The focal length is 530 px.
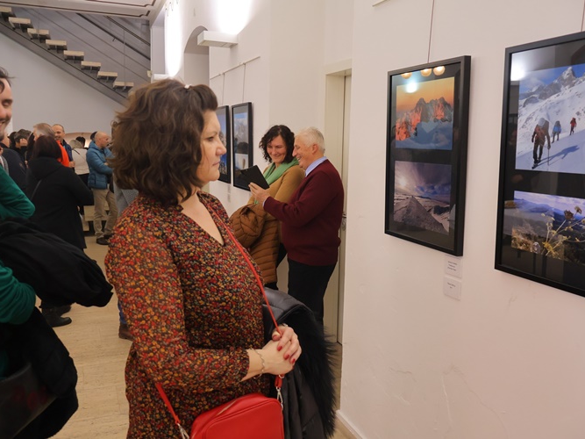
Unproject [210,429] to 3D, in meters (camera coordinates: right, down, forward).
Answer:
(-0.21, 0.52, 1.34)

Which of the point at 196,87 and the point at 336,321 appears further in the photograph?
the point at 336,321

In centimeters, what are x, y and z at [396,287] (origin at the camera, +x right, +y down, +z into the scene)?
(51, 33, 258)

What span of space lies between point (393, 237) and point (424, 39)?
91cm

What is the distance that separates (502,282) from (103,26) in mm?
12428

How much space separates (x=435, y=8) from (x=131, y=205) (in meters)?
1.54

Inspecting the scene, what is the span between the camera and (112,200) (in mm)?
9175

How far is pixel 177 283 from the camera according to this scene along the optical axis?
1285mm

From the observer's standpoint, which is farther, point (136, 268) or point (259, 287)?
point (259, 287)

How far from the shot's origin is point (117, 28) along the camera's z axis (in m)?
12.4

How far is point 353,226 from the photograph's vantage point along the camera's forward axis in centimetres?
296

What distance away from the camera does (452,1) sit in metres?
2.10

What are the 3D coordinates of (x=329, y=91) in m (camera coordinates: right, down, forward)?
(0.30, -1.05, 4.38)

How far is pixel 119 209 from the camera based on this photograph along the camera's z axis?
212 inches

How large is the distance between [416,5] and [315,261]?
1807mm

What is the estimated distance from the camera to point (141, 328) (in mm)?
1235

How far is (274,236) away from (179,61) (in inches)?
211

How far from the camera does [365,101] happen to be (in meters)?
2.78

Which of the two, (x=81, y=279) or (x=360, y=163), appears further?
(x=360, y=163)

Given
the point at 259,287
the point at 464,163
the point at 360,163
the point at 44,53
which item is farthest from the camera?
the point at 44,53

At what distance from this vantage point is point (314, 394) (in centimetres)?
165

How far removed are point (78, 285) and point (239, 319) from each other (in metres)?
0.44

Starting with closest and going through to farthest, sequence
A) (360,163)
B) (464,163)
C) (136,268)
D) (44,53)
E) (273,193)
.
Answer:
(136,268)
(464,163)
(360,163)
(273,193)
(44,53)
